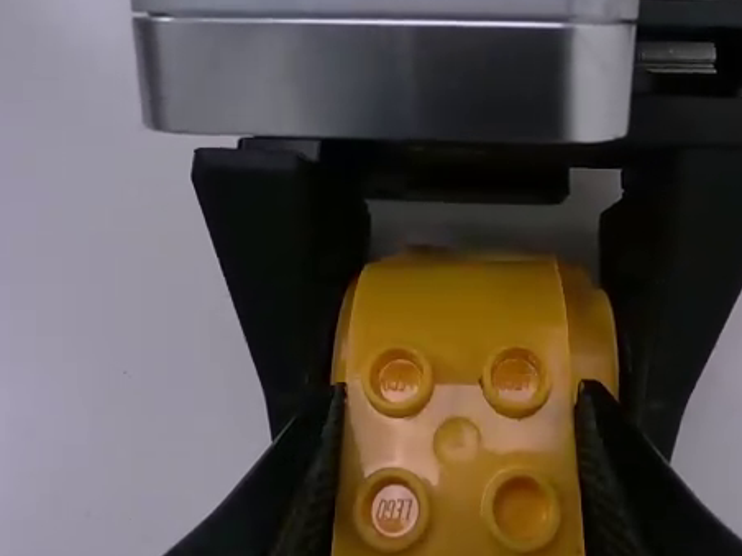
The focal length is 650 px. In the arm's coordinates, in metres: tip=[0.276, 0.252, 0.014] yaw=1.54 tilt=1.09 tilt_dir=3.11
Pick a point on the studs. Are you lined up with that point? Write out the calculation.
Studs: at (516, 381)
Going straight down, the gripper lands at: (463, 422)
Offset right in the picture ≈ 0.008 m
Offset up in the picture ≈ 0.003 m
Picture right, in the arm's axes = (cos(yaw), sin(yaw)) = (cos(1.54), sin(1.54)) = (0.031, 1.000)
Picture up, in the arm's axes = (-sin(yaw), cos(yaw)) = (-1.000, 0.031)
Move = offset right × picture right + offset up × picture up = 0.008 × (0.031, 1.000) + 0.003 × (-1.000, 0.031) = (-0.003, 0.008) m
Goal = tip + move = (0.276, 0.252) + (-0.003, 0.008) = (0.273, 0.260) m
Distance to move = √((-0.003)² + 0.008²) = 0.009 m
Lined up (within 0.02 m)? 0.009 < 0.02, so yes
